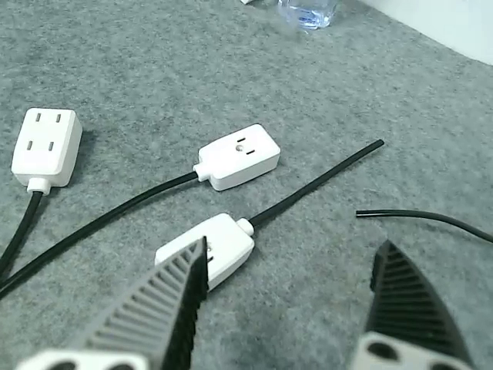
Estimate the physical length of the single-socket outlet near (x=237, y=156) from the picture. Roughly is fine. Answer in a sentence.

Measured along its longest side, the single-socket outlet near (x=237, y=156) is about 5 cm.

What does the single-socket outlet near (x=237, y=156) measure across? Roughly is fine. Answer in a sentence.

Width-wise, the single-socket outlet near (x=237, y=156) comes in at 3 cm.

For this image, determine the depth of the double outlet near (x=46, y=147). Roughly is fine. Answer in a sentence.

The range from the camera to the double outlet near (x=46, y=147) is 21 cm.

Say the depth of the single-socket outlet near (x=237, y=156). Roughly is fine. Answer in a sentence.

The image puts the single-socket outlet near (x=237, y=156) at a depth of 22 cm.

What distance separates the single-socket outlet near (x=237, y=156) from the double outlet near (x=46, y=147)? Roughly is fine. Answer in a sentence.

The double outlet near (x=46, y=147) lies at a distance from the single-socket outlet near (x=237, y=156) of about 11 cm.

